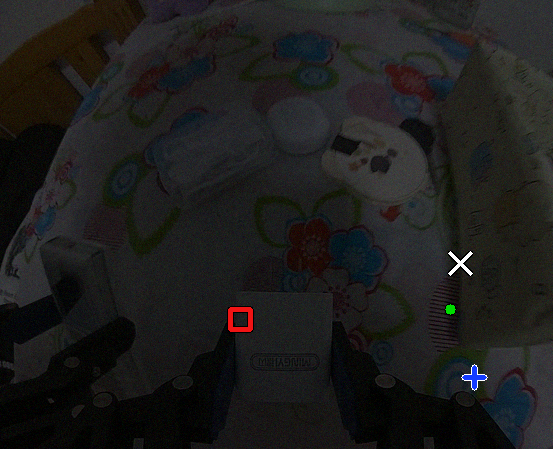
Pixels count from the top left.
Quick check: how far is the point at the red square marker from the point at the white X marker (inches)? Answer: 6.2 in
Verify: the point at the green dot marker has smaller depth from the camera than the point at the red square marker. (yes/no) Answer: No
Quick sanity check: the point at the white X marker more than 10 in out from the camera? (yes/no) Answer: No
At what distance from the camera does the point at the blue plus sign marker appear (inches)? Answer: 5.0 in
